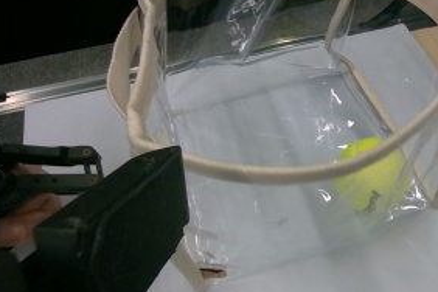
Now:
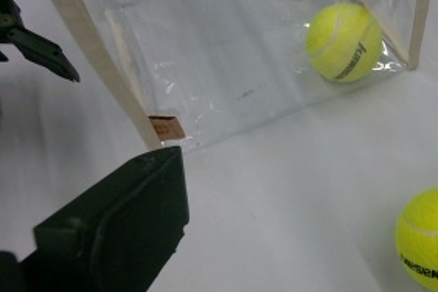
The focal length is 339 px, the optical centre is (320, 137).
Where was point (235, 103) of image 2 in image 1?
[271, 230]
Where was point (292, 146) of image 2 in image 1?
[321, 284]
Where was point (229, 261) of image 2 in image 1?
out of view
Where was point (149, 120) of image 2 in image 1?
[200, 272]
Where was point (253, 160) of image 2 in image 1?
out of view
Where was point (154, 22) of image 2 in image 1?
[201, 134]
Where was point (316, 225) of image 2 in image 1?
out of view
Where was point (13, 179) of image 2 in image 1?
out of view
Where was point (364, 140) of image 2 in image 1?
[387, 283]
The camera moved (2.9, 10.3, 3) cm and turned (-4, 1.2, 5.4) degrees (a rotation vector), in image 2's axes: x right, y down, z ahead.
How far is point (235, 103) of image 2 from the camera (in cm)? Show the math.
Match in image 1: (271, 230)
Lens distortion: small
Corrected for the turn = (271, 230) rotated by (4, -1.2, -5.4) degrees = (272, 210)
Shift in y = 210 - 103 = 107 px
Pixels from centre = 210 - 137 = 73 px
Depth = (focal length * move down - pixels from centre * move ahead) / shift = (339 * 10.3 - 73 * 3) / 107 = (3491.7 - 219) / 107 = 3272.7 / 107 = 30.6 cm
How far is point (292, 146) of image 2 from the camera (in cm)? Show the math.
Match in image 1: (321, 284)
Lens distortion: small
Corrected for the turn = (321, 284) rotated by (4, -1.2, -5.4) degrees = (326, 256)
Shift in y = 256 - 146 = 110 px
Pixels from centre = 256 - 137 = 119 px
Depth = (focal length * move down - pixels from centre * move ahead) / shift = (339 * 10.3 - 119 * 3) / 110 = (3491.7 - 357) / 110 = 3134.7 / 110 = 28.5 cm
